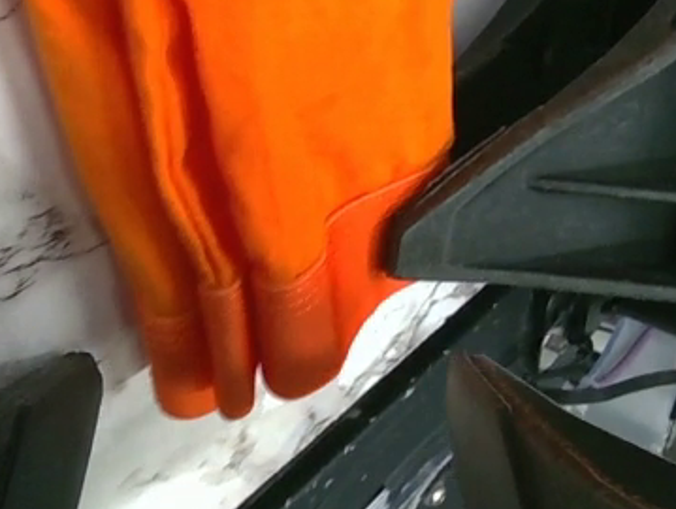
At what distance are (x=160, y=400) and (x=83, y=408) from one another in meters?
0.022

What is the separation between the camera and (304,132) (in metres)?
0.133

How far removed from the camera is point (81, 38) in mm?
110

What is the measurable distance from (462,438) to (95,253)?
80 millimetres

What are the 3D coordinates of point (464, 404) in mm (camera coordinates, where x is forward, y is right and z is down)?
(138, 23, 28)

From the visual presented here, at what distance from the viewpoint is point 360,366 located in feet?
0.805

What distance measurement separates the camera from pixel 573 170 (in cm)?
17.1

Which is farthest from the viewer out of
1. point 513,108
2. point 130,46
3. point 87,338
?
point 513,108

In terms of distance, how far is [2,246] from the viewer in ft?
0.418

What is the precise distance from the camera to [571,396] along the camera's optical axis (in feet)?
1.360

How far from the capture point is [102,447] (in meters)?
0.164

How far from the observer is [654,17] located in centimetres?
16.3

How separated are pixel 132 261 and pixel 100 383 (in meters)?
0.033

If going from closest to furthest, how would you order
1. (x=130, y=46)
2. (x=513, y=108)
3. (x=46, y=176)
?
(x=130, y=46) → (x=46, y=176) → (x=513, y=108)

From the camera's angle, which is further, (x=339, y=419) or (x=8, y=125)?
(x=339, y=419)

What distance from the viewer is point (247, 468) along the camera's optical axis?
0.703 feet

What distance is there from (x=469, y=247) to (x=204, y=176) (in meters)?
0.071

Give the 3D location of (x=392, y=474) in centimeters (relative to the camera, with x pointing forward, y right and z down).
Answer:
(29.9, 2.2, 8.9)

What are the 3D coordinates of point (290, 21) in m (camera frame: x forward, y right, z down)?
(0.125, -0.008, -0.039)

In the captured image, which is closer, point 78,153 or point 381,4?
point 78,153

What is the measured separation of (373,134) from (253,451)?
108 mm

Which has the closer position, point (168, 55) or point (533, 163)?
point (168, 55)
